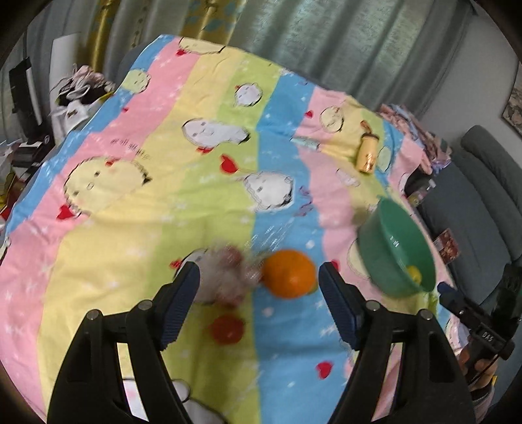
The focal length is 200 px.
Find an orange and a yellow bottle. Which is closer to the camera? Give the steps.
Orange: at (289, 273), depth ≈ 21.1 cm
Yellow bottle: at (366, 153), depth ≈ 59.0 cm
Comparison: 21.1 < 59.0
Answer: orange
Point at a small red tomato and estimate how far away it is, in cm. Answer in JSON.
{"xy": [227, 329], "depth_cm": 16.9}
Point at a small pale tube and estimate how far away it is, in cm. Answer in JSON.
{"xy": [305, 143], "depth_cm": 61.5}
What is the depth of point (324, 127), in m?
0.574
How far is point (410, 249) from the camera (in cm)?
36.7
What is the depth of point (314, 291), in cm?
25.5
